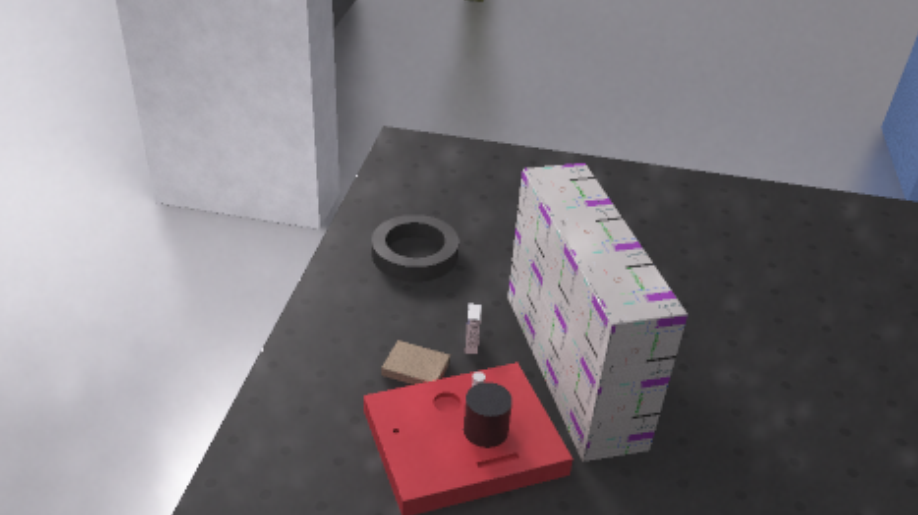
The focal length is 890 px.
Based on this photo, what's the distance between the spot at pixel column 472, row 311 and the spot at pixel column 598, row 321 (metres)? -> 0.207
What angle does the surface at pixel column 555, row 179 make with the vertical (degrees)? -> 90
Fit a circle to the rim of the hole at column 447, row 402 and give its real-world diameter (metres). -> 0.029
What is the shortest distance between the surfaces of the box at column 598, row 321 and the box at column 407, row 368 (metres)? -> 0.096
